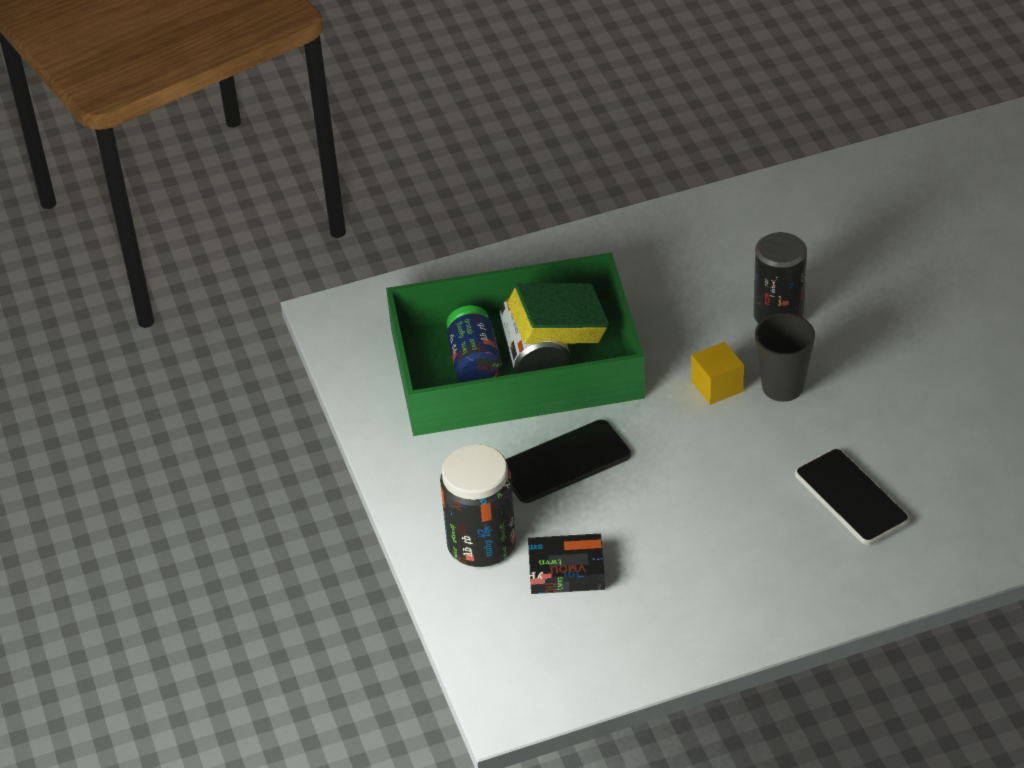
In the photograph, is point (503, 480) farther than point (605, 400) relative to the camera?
No

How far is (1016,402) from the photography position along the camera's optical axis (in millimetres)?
3056

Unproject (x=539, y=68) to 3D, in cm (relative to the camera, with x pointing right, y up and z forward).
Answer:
(5.2, 59.3, 455.3)

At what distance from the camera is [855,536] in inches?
114.60

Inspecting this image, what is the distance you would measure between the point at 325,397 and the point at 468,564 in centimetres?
35.2

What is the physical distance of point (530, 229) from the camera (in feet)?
13.896

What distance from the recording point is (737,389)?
308.5 cm

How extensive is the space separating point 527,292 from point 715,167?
1.332 m

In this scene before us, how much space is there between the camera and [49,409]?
398.3cm

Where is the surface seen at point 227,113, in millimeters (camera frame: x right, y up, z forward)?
(-523, 497, 4454)

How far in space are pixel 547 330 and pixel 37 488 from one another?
1162 mm

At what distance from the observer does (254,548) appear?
374.8 cm

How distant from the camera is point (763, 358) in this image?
3029mm

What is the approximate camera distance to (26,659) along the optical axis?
3616 mm

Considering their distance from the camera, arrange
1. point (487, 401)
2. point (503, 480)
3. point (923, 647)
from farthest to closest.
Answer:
point (923, 647)
point (487, 401)
point (503, 480)

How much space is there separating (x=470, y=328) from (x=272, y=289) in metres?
1.114

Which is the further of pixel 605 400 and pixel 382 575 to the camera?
pixel 382 575
